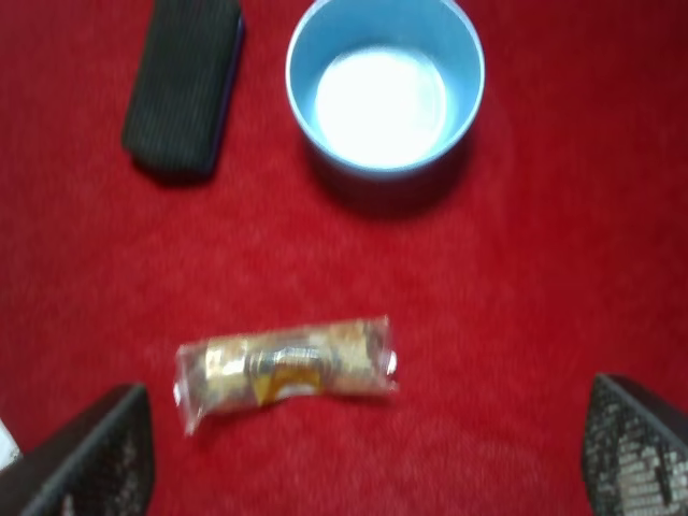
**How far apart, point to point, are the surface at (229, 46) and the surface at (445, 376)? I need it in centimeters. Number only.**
24.6

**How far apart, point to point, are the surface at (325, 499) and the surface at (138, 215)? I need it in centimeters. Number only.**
21.2

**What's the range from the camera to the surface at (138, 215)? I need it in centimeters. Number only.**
41.8

